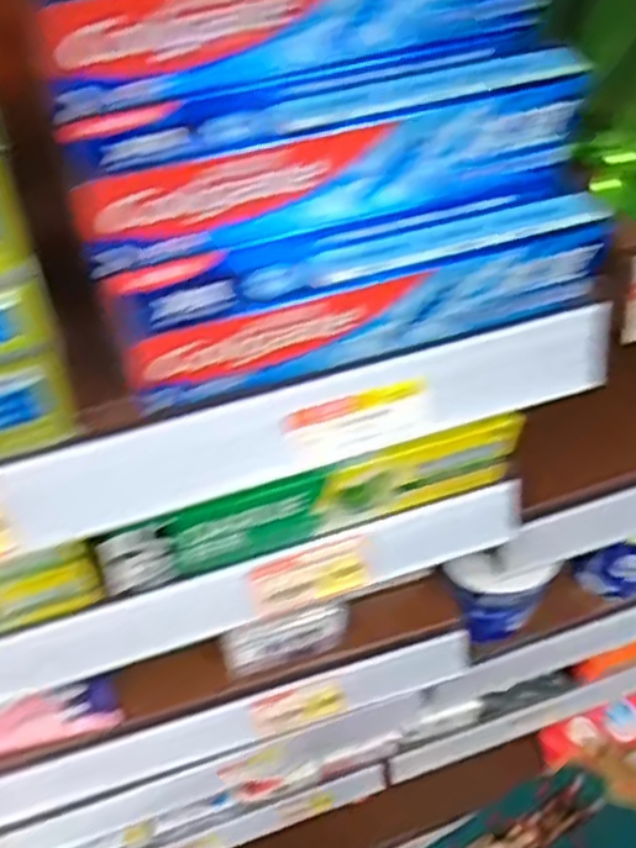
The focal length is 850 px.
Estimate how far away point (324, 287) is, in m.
0.332
